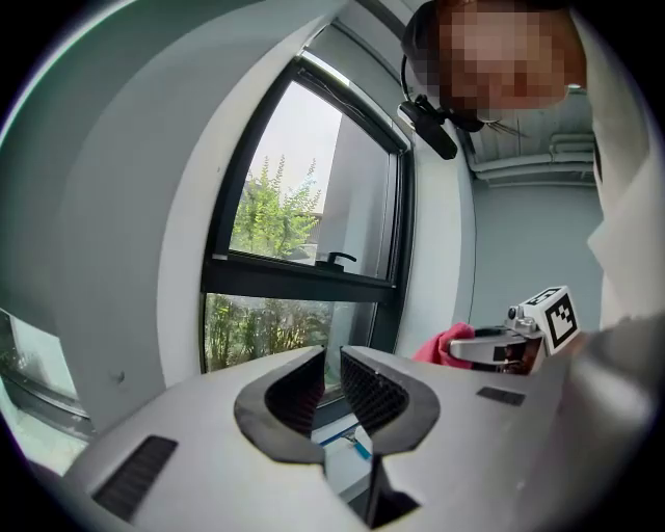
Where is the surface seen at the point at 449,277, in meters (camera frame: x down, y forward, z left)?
(0.037, 0.558, -0.489)

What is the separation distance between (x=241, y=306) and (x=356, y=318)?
0.513 meters

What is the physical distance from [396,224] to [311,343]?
2.143 feet

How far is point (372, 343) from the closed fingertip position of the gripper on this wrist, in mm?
756

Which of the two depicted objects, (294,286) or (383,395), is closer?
(383,395)

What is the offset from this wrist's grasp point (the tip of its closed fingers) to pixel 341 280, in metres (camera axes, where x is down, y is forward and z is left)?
(-0.018, 0.396, -0.026)

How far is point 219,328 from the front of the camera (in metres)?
0.374

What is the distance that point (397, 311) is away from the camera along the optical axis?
688mm

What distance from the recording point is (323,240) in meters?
0.608

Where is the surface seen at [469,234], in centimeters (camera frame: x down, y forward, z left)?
(-16.1, 57.9, -63.9)

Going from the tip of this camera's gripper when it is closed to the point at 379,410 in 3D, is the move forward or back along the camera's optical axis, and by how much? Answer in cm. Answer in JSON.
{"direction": "back", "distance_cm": 4.6}

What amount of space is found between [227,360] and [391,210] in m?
0.910

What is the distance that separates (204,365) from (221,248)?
0.329 m

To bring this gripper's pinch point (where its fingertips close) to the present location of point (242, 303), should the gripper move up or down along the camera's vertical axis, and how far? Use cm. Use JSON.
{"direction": "down", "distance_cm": 4.7}

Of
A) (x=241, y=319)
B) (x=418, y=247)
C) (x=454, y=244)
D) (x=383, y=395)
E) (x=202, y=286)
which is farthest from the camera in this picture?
(x=418, y=247)

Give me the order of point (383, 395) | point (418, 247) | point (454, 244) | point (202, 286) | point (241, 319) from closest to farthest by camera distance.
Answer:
point (383, 395) → point (202, 286) → point (241, 319) → point (454, 244) → point (418, 247)

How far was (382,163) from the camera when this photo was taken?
0.804m

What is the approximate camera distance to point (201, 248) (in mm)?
215

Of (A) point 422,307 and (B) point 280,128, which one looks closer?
(B) point 280,128

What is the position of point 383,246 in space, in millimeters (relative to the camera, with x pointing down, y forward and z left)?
(-109, 742, -260)

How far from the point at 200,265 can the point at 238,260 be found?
0.093 meters

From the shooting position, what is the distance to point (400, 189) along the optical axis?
27.83 inches

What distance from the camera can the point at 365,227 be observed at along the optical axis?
0.754 metres

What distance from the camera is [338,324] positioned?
65.7 cm

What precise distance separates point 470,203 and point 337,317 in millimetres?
871

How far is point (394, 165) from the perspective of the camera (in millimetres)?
740
